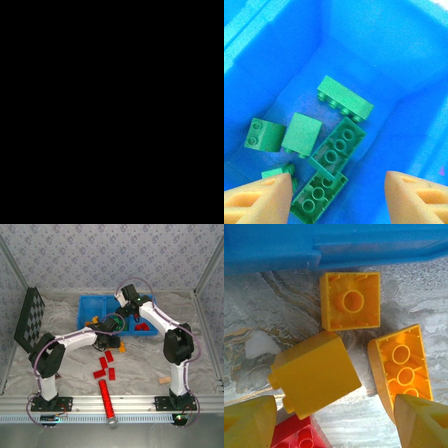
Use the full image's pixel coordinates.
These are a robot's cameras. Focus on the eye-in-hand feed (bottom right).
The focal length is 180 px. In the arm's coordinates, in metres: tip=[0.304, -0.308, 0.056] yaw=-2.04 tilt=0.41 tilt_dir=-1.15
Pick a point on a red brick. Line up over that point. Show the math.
Red brick: pixel (299, 436)
Going straight down, the gripper lands at: (331, 399)
Offset right in the picture ≈ -0.017 m
Offset up in the picture ≈ -0.029 m
Picture right, in the arm's axes = (cos(yaw), sin(yaw)) = (cos(-2.04), sin(-2.04)) = (-0.452, -0.892)
Picture up, in the arm's axes = (-sin(yaw), cos(yaw)) = (0.892, -0.452)
Move = offset right · picture right + offset up · picture up = -0.017 · (-0.452, -0.892) + (-0.029) · (0.892, -0.452) = (-0.018, 0.028) m
New position = tip + move = (0.304, -0.308) + (-0.018, 0.028) = (0.286, -0.280) m
Length of the move = √((-0.018)² + 0.028²) = 0.033 m
Already lined up (within 0.02 m)? 0.033 ≥ 0.02, so no
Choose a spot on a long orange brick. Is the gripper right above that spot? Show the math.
Long orange brick: pixel (403, 368)
Going straight down, the gripper lands at: (331, 399)
Offset right in the picture ≈ 0.050 m
Offset up in the picture ≈ 0.011 m
Picture right, in the arm's axes = (cos(yaw), sin(yaw)) = (cos(-2.04), sin(-2.04)) = (-0.452, -0.892)
Picture up, in the arm's axes = (-sin(yaw), cos(yaw)) = (0.892, -0.452)
Move = offset right · picture right + offset up · picture up = 0.050 · (-0.452, -0.892) + 0.011 · (0.892, -0.452) = (-0.013, -0.050) m
New position = tip + move = (0.304, -0.308) + (-0.013, -0.050) = (0.291, -0.358) m
Length of the move = √((-0.013)² + (-0.050)²) = 0.052 m
Lined up (within 0.02 m)? 0.052 ≥ 0.02, so no
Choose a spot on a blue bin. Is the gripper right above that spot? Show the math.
Blue bin: pixel (320, 245)
Going straight down, the gripper lands at: (331, 399)
Offset right in the picture ≈ -0.010 m
Offset up in the picture ≈ 0.070 m
Picture right, in the arm's axes = (cos(yaw), sin(yaw)) = (cos(-2.04), sin(-2.04)) = (-0.452, -0.892)
Picture up, in the arm's axes = (-sin(yaw), cos(yaw)) = (0.892, -0.452)
Move = offset right · picture right + offset up · picture up = -0.010 · (-0.452, -0.892) + 0.070 · (0.892, -0.452) = (0.067, -0.023) m
New position = tip + move = (0.304, -0.308) + (0.067, -0.023) = (0.371, -0.331) m
Length of the move = √(0.067² + (-0.023)²) = 0.071 m
Lined up (within 0.02 m)? 0.071 ≥ 0.02, so no
